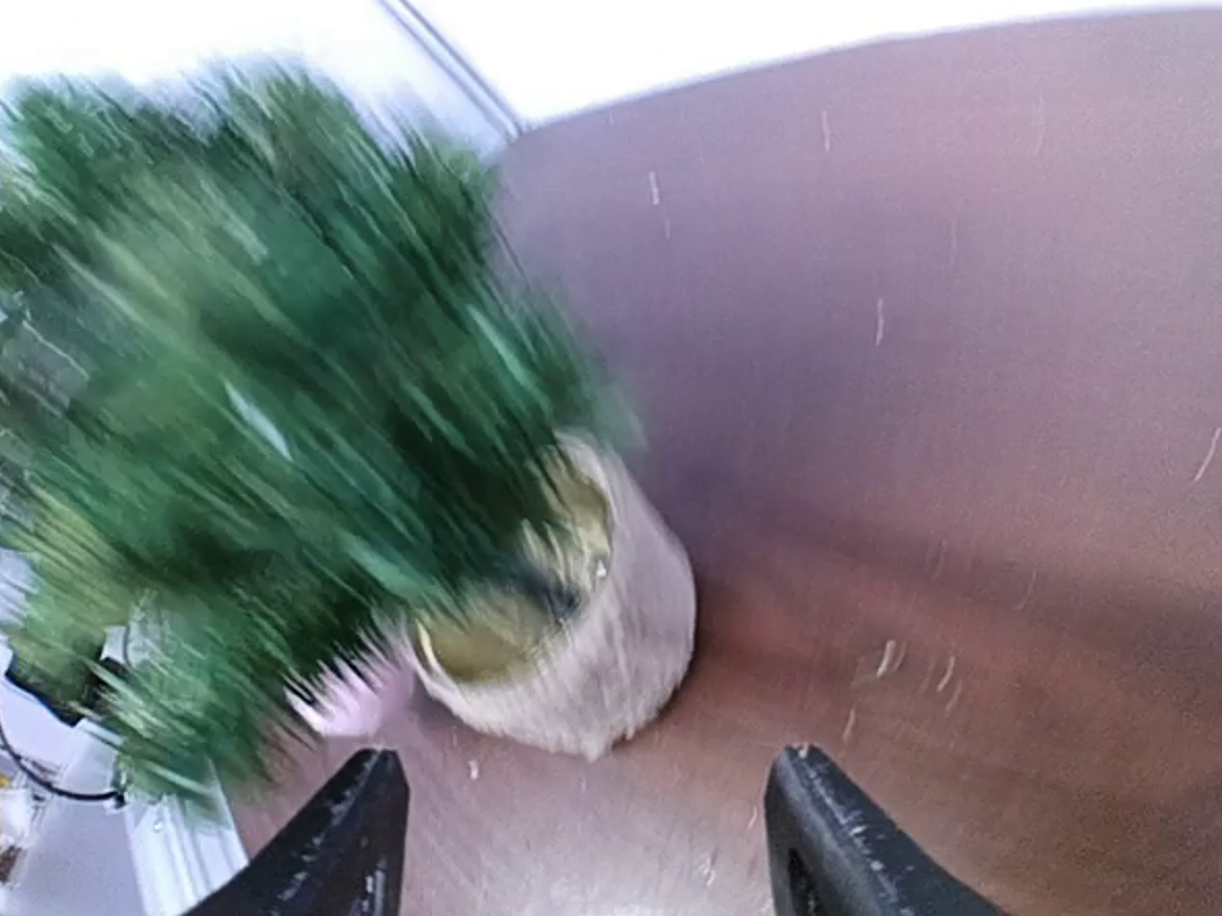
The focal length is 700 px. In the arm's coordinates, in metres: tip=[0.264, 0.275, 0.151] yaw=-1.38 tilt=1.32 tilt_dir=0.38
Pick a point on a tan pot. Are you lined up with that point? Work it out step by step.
Tan pot: pixel (598, 679)
Spot straight below the gripper: (861, 874)
Offset right in the image: about -0.059 m
Offset up in the image: about 0.071 m
Image right, in the arm's axes = (cos(yaw), sin(yaw)) = (cos(-1.38), sin(-1.38)) = (0.190, -0.982)
Image up, in the arm's axes = (-sin(yaw), cos(yaw)) = (0.982, 0.190)
Move = offset right * image right + offset up * image up = -0.059 * (0.190, -0.982) + 0.071 * (0.982, 0.190) = (0.059, 0.071) m
Target = tip + move = (0.264, 0.275) + (0.059, 0.071) = (0.323, 0.346) m
Length of the move = sqrt(0.059^2 + 0.071^2) = 0.092 m
Lined up (within 0.02 m)? 0.092 >= 0.02, so no
